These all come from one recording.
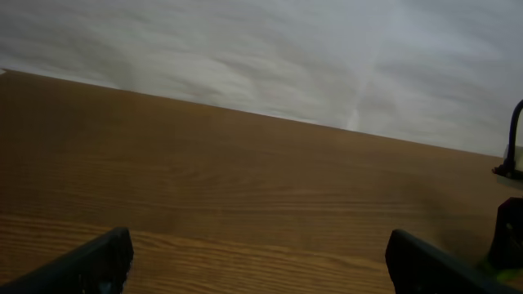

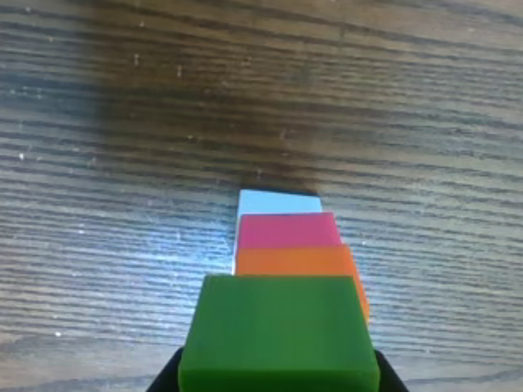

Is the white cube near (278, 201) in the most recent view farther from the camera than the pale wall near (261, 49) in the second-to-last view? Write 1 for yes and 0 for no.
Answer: 0
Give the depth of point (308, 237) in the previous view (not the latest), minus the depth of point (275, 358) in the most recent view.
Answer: 10.4 in
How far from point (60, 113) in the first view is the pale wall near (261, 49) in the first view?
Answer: 16.0 in
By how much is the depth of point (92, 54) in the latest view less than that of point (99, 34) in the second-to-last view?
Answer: 15.4 in
